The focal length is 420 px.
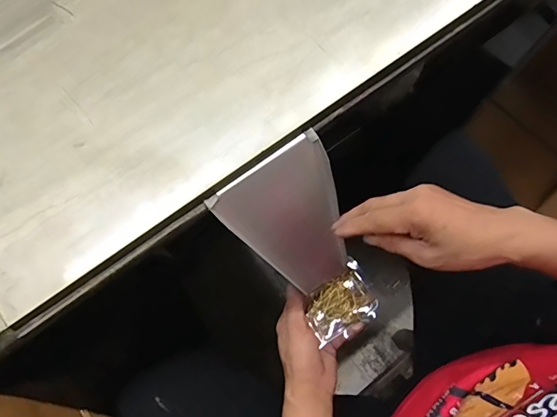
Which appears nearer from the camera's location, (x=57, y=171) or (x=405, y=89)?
(x=57, y=171)

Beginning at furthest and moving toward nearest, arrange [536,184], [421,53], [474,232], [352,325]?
[536,184]
[352,325]
[421,53]
[474,232]

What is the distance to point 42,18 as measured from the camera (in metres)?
0.404

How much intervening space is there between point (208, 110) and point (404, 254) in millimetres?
214

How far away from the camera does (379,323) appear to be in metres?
1.019

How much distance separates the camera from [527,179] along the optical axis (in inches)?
49.09

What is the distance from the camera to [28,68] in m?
0.389

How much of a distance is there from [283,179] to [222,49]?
5.35 inches

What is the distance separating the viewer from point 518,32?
4.109ft

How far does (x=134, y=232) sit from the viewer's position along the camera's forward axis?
35.0cm

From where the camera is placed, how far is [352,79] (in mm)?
386

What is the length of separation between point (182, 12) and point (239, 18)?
55 millimetres

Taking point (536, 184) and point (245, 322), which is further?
point (536, 184)

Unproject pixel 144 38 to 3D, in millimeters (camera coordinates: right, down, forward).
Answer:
(-127, -162, 398)

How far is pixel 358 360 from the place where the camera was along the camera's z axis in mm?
1003

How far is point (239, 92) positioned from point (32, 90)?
0.190 metres

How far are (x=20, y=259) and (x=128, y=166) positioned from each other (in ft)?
0.380

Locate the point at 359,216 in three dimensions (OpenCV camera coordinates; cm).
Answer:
(7.2, 0.7, 37.1)

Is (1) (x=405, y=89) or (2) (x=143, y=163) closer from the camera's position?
(2) (x=143, y=163)

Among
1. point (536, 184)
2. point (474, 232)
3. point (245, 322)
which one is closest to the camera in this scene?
point (474, 232)

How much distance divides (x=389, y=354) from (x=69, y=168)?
2.888 feet

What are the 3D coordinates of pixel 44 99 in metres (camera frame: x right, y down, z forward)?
(-0.213, -0.099, 0.381)

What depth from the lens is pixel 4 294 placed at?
1.115ft
